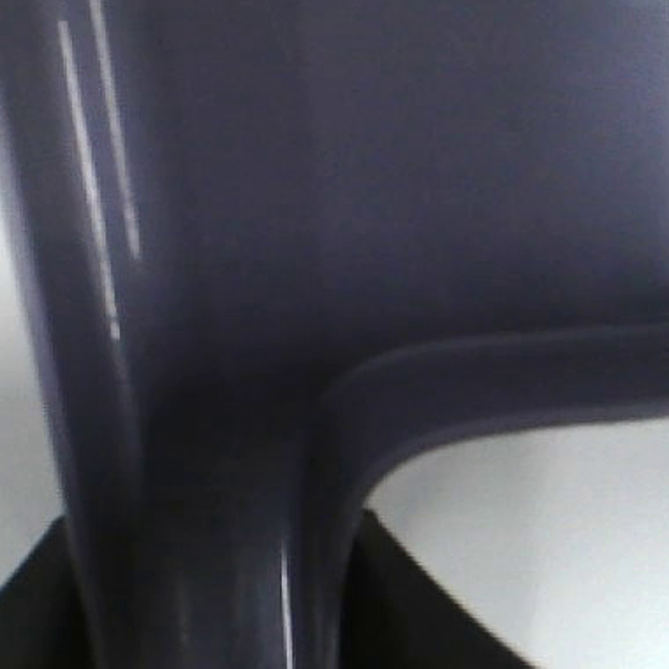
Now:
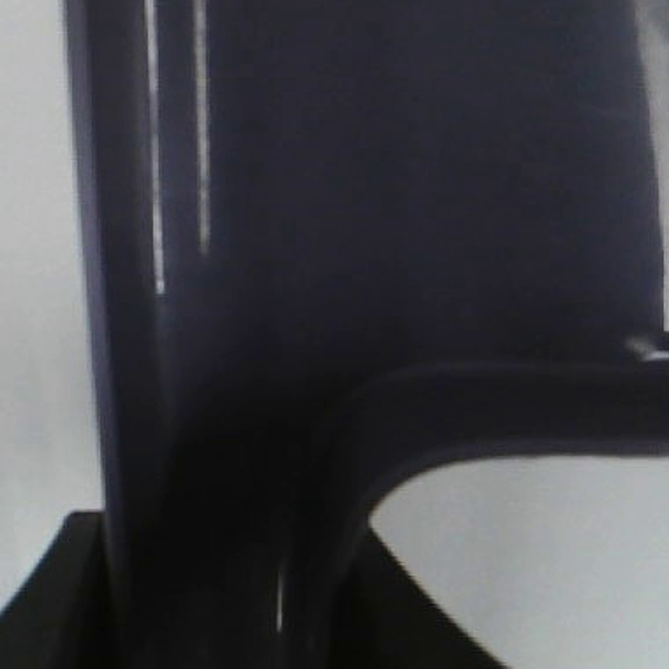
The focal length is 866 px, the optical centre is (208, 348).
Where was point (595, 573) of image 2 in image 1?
[589, 576]
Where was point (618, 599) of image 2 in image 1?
[616, 606]
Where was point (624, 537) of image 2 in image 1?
[627, 532]
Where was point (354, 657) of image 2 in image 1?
on the gripper
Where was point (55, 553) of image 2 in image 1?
on the gripper
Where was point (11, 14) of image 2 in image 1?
out of view
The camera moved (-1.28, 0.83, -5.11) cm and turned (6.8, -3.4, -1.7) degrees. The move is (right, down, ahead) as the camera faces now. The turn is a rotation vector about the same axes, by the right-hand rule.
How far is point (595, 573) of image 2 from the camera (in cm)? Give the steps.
Same point in image 1: (589, 576)
Lens distortion: small
With the camera's turn undone = (589, 576) rotated by (-6.8, 3.4, 1.7) degrees = (660, 712)
Disparity in y = 712 - 573 = 139 px
Pixels from centre = 712 - 348 = 364 px
Depth = (focal length × move down - pixels from centre × move ahead) / disparity = (866 × 0.83 - 364 × (-5.11)) / 139 = (718.78 - (-1860.04)) / 139 = 2578.82 / 139 = 18.6 cm
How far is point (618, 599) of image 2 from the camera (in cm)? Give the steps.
Same point in image 1: (616, 606)
Lens distortion: small
With the camera's turn undone = (616, 606) rotated by (-6.8, 3.4, 1.7) degrees = (691, 747)
Disparity in y = 747 - 599 = 148 px
Pixels from centre = 747 - 348 = 399 px
Depth = (focal length × move down - pixels from centre × move ahead) / disparity = (866 × 0.83 - 399 × (-5.11)) / 148 = (718.78 - (-2038.89)) / 148 = 2757.67 / 148 = 18.6 cm
